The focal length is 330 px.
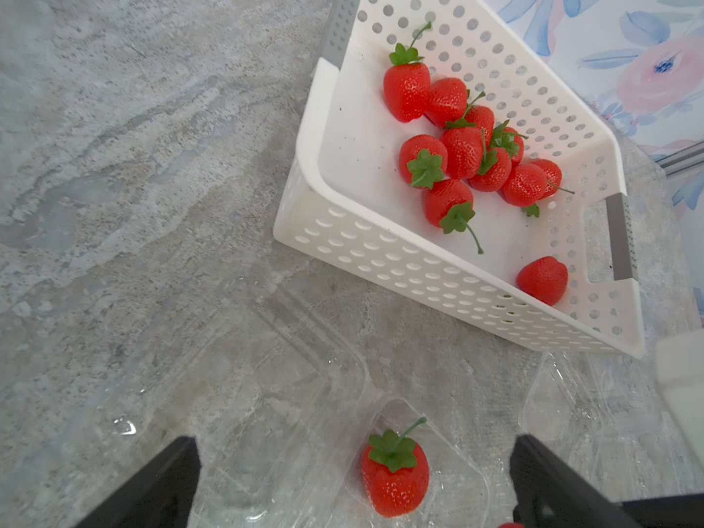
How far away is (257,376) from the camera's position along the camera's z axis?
0.186 meters

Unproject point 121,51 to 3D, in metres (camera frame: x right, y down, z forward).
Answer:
(-0.132, -0.115, 0.190)

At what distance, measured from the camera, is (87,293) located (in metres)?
0.158

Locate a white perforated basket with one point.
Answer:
(402, 266)

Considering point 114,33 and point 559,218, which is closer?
point 114,33

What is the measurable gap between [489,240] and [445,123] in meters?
0.110

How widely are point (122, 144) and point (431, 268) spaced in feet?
0.587

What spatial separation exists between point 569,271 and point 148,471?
35.6 centimetres

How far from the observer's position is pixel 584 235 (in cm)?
32.0

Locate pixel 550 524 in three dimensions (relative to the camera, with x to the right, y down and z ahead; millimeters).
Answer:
(47, 57, 77)

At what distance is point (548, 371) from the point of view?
31.4cm

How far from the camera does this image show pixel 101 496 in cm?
14.4

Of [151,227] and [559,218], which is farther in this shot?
[559,218]

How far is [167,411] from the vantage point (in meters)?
0.162

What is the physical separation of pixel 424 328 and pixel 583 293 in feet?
0.543

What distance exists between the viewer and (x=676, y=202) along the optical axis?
2.183 feet

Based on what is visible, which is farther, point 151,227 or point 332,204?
point 151,227

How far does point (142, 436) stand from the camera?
0.155 metres
